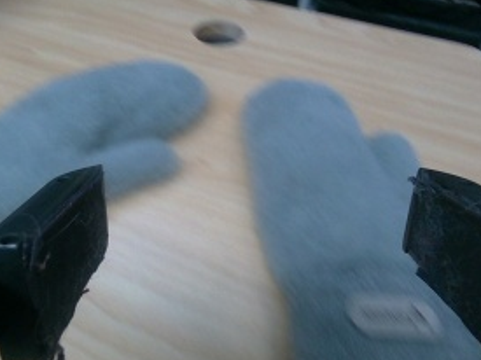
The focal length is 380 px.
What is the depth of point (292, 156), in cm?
22.1
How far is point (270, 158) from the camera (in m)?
0.230
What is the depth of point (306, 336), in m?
0.157
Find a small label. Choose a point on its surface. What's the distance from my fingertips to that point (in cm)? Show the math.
Where the fingertips would meet: pixel (248, 193), depth: about 11.2 cm
Small label: pixel (392, 317), depth: about 15.6 cm
Ahead = object depth - fingertip depth = 15.6 - 11.2 = 4.4 cm
Right of the fingertips: about 6.3 cm
Down from the fingertips: about 5.4 cm
Total distance = sqrt(ahead^2 + right^2 + down^2) = sqrt(4.4^2 + 6.3^2 + 5.4^2) = 9.4 cm
